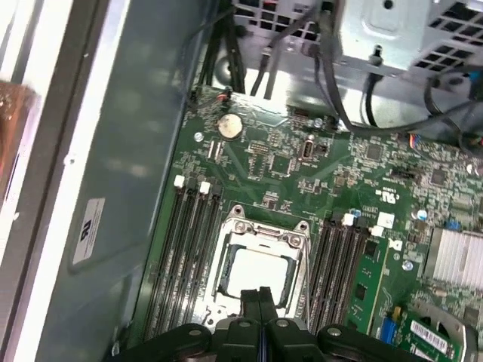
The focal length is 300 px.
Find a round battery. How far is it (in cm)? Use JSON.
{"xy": [230, 124], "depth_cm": 24.5}
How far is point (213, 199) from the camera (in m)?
0.243
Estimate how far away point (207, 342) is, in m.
0.103
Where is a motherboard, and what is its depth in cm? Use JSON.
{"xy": [287, 167], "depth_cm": 25.0}
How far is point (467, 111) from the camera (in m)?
0.245
